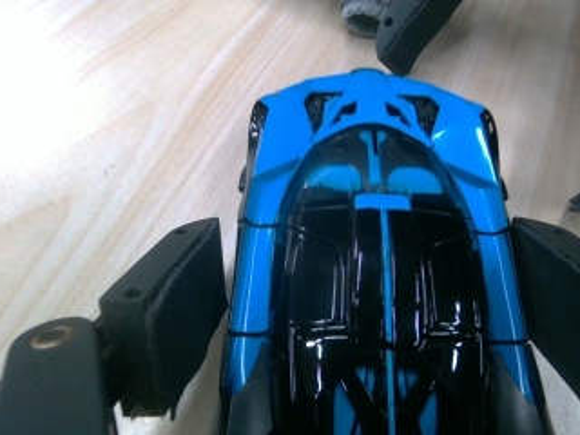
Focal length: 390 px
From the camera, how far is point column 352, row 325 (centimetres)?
about 6.8 cm
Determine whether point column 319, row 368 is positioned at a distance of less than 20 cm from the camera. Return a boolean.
true
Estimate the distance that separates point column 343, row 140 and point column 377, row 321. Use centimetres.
about 4.4 cm
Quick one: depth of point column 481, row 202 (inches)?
about 3.3 in
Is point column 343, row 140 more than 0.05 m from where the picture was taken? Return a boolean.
true
